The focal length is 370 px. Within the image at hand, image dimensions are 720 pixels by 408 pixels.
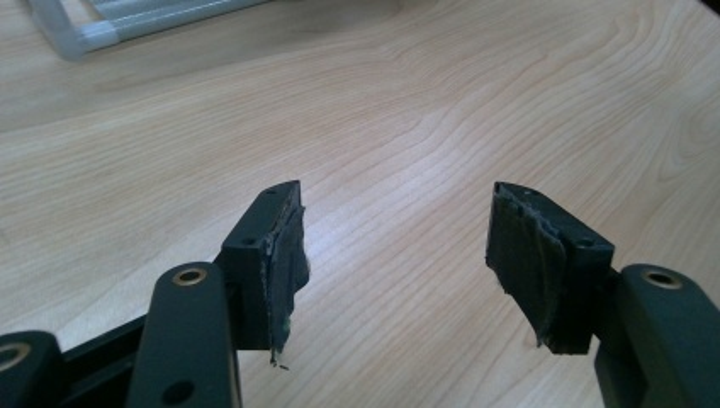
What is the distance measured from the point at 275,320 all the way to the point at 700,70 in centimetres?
48.8

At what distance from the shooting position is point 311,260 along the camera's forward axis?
6.64 inches

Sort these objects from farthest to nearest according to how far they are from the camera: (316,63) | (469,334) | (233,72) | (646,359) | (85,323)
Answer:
(316,63)
(233,72)
(469,334)
(85,323)
(646,359)

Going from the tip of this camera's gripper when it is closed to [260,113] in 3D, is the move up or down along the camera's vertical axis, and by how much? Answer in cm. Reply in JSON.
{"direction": "up", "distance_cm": 5.1}

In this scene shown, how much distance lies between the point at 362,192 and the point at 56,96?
152mm

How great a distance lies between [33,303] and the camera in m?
0.132

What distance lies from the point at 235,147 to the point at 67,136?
72 mm

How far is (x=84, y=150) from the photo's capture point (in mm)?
163

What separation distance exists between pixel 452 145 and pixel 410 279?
0.094 m

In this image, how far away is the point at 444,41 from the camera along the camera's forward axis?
0.275 m

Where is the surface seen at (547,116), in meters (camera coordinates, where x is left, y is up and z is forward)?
(-0.136, 0.064, 0.267)

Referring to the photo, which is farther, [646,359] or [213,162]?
[213,162]

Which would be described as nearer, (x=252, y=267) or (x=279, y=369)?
(x=252, y=267)

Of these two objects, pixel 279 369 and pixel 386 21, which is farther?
pixel 386 21

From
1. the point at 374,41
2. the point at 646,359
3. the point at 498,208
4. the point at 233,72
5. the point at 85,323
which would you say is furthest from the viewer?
the point at 374,41

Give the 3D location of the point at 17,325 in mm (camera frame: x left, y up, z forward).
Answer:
(120, -42, 128)

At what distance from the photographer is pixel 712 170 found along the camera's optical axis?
29.1cm

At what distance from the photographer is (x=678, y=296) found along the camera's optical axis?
0.205 feet

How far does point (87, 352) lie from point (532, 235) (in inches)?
3.52

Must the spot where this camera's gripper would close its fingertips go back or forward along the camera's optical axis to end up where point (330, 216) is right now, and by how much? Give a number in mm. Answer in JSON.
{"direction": "forward", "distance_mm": 70}

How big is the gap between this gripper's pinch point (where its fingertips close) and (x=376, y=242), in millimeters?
72

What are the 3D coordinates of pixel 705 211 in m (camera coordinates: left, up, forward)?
(-0.250, -0.005, 0.265)

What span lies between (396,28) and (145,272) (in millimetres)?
226

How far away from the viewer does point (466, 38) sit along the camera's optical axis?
28.4 centimetres

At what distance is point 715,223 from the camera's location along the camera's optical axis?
0.858ft

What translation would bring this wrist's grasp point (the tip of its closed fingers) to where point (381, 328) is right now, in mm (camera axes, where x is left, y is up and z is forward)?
(1, -53, 51)

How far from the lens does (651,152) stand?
0.281 metres
